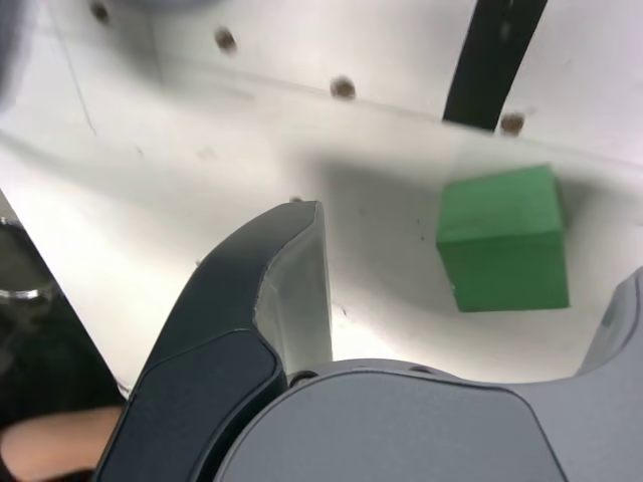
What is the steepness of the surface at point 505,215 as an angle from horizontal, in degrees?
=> 89°.
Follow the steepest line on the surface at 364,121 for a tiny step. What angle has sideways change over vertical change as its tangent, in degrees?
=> 90°.
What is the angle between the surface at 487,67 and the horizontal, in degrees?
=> 1°.
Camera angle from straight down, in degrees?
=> 46°.
